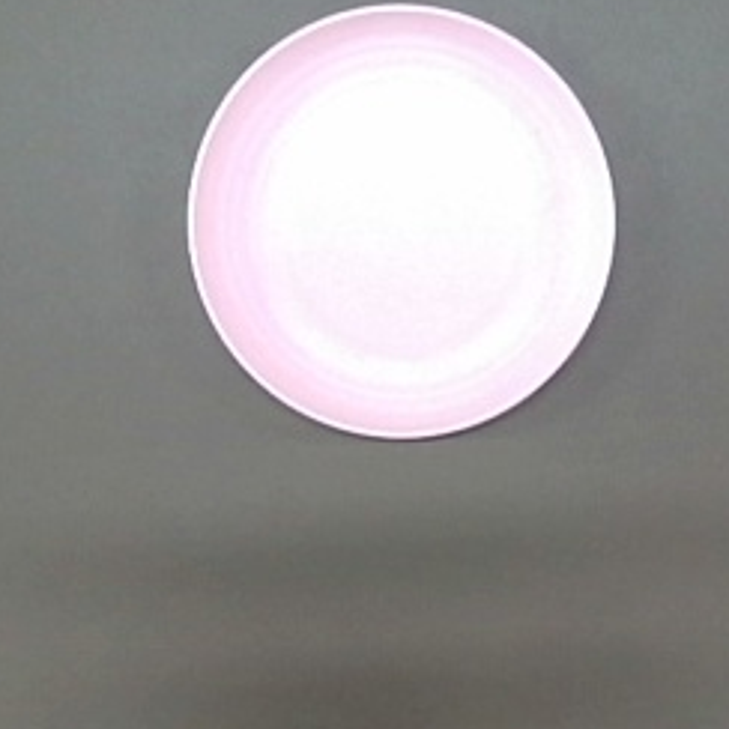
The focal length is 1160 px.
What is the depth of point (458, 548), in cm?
58.3
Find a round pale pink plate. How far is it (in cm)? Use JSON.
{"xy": [401, 219], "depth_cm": 54.8}
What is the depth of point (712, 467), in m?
0.575
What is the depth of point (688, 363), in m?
0.566
